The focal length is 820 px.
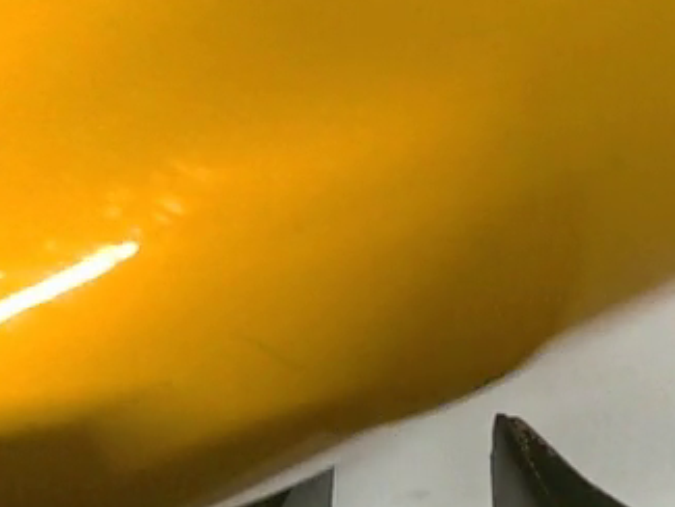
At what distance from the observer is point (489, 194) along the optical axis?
0.07 m

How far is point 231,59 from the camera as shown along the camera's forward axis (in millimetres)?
70

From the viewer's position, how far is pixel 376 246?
74mm

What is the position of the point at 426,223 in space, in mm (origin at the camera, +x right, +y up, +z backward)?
(8, 3, -74)

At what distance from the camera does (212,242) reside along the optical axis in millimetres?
72

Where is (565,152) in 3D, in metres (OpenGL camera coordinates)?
(0.021, 0.009, -0.073)

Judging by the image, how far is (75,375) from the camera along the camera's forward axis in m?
0.07

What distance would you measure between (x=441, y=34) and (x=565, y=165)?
1.6 cm

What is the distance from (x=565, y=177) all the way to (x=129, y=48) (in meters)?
0.04

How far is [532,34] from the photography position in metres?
0.07

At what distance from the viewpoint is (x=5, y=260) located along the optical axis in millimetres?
71

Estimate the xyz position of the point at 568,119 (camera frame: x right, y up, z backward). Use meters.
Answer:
(0.020, 0.012, -0.073)

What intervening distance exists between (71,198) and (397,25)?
0.100 ft

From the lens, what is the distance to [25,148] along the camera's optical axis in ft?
0.23

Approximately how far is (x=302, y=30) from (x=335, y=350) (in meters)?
0.03

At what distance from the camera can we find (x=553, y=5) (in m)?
0.07

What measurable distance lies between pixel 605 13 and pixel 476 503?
0.23 m
